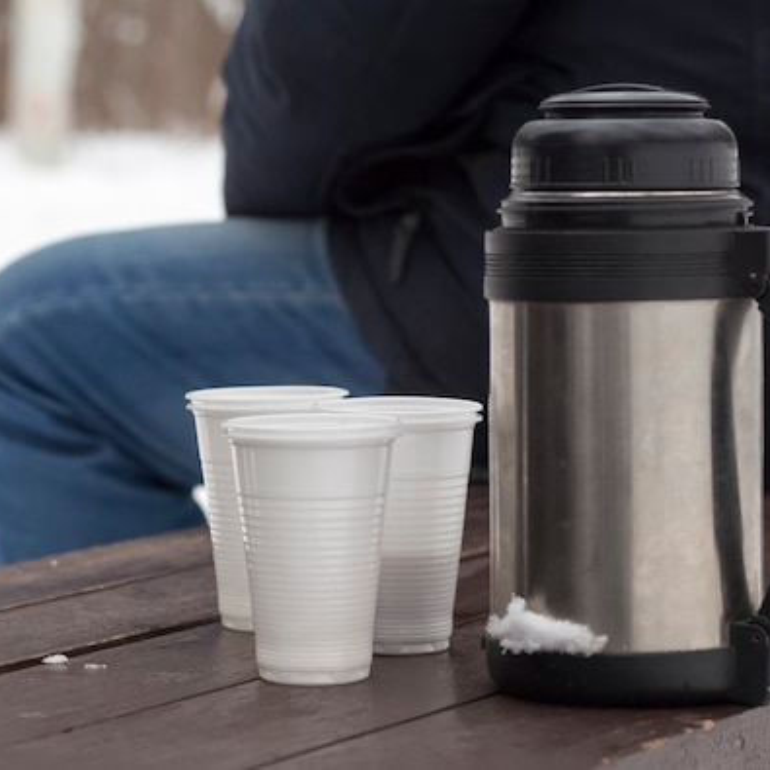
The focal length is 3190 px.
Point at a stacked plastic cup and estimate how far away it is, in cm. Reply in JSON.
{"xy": [312, 539], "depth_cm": 124.7}
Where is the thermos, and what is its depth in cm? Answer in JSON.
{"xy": [650, 406], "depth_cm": 123.2}
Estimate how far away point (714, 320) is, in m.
1.235
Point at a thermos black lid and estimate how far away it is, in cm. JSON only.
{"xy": [624, 143], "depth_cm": 122.9}
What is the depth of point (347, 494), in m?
1.243
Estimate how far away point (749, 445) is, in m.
1.253
